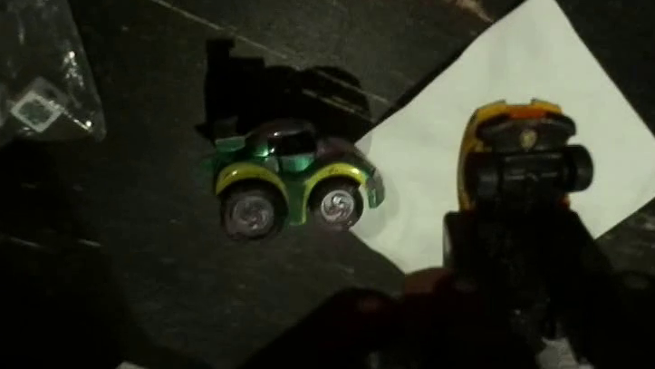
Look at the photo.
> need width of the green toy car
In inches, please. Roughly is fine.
2
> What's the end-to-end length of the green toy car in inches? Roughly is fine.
3
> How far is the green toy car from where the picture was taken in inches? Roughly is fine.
12
